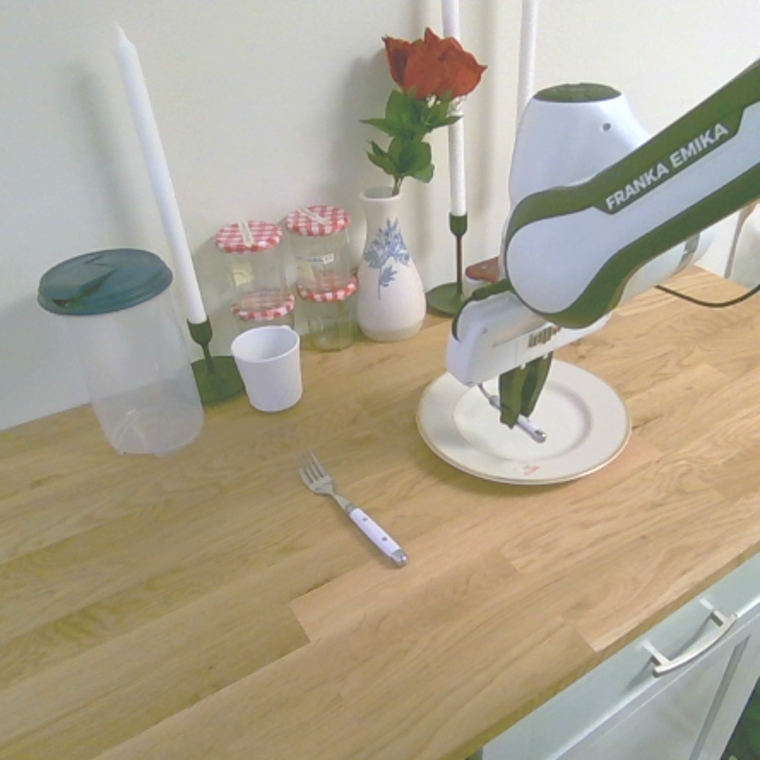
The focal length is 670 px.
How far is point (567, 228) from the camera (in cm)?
43.4
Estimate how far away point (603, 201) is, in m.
0.41
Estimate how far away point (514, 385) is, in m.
0.70
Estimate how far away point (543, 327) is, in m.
0.65
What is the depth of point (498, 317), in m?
0.60
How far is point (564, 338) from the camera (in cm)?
68.0
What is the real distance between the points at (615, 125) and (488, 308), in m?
0.18
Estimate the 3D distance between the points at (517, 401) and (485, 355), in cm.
10.9
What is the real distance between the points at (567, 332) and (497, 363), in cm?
9.2
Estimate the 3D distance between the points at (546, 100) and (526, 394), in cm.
29.9
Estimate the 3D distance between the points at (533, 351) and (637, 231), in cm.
26.1
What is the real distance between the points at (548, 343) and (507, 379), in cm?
6.1
